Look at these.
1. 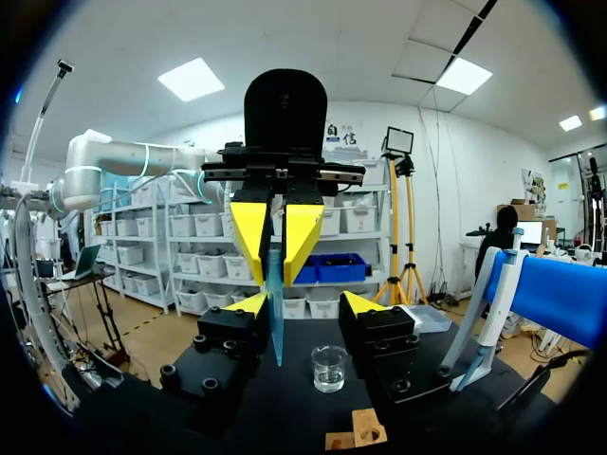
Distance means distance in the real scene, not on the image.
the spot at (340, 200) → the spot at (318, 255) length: 71 cm
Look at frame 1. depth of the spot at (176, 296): 189 cm
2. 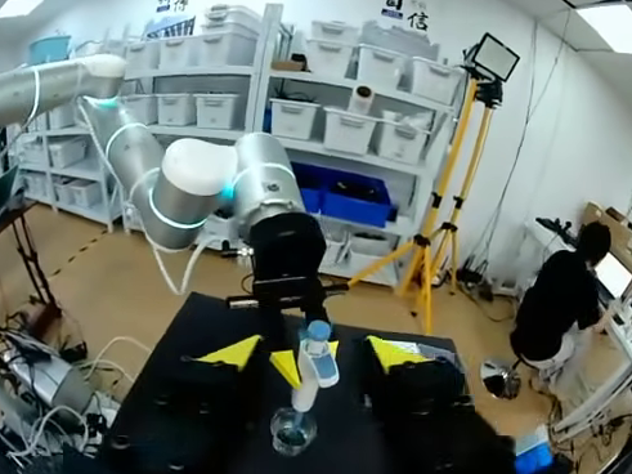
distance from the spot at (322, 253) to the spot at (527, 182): 254 cm
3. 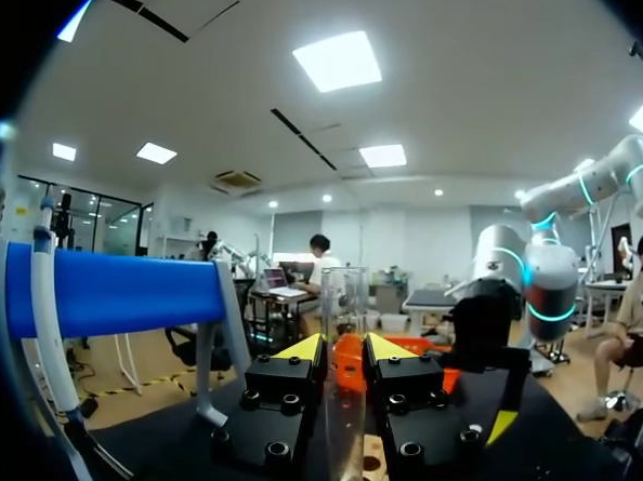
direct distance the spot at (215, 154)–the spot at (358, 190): 274 cm
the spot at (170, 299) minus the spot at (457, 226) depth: -440 cm
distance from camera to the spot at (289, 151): 313 cm
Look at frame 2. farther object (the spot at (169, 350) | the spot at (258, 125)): the spot at (258, 125)
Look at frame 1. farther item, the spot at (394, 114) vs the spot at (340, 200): the spot at (394, 114)
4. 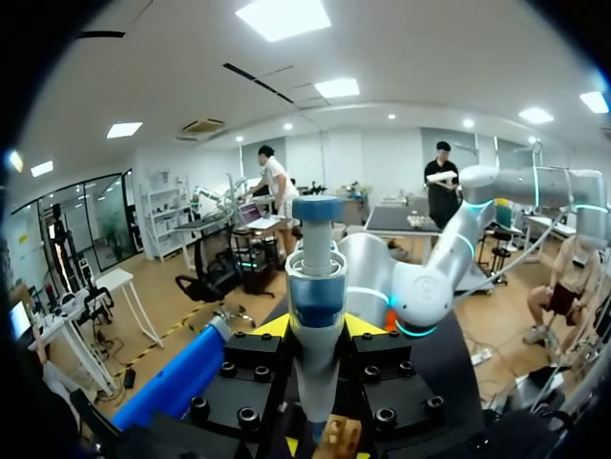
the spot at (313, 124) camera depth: 439 cm
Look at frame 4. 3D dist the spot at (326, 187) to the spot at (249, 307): 383 cm
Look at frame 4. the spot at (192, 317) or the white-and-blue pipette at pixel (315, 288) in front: the white-and-blue pipette at pixel (315, 288)
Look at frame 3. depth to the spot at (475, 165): 290 cm
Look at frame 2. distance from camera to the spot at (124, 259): 175 cm
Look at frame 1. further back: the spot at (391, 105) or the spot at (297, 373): the spot at (391, 105)
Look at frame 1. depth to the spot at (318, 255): 224 cm
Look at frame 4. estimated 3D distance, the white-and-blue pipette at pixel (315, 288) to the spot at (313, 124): 512 cm
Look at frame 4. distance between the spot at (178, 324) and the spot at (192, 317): 19 cm
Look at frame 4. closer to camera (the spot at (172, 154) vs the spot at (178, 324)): the spot at (178, 324)
